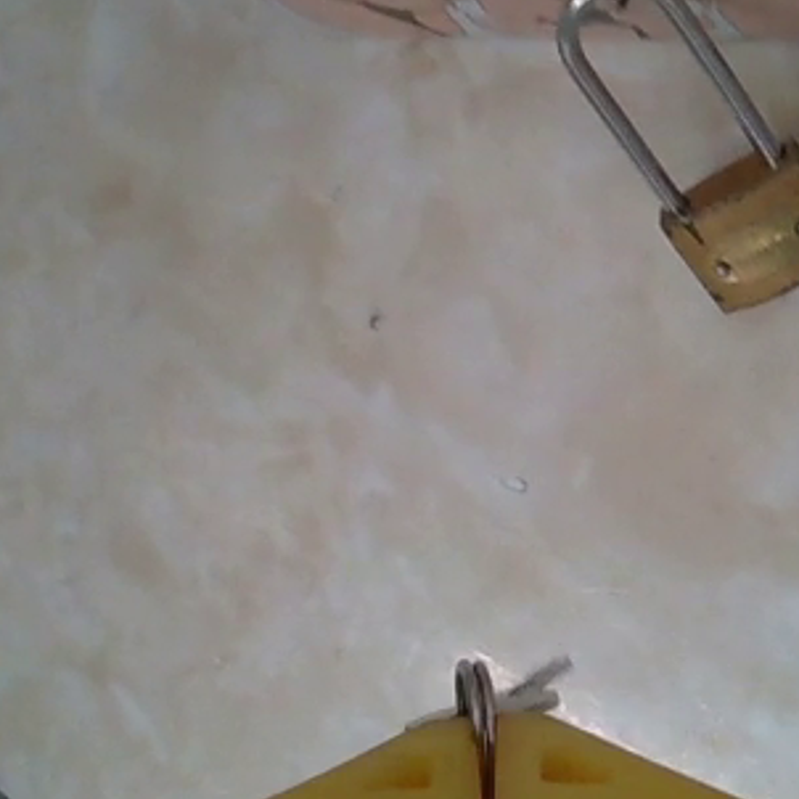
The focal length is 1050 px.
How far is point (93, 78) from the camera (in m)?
0.327
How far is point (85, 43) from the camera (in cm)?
33.0
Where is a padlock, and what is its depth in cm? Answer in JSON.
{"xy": [757, 231], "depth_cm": 20.1}
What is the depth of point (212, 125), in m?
0.301
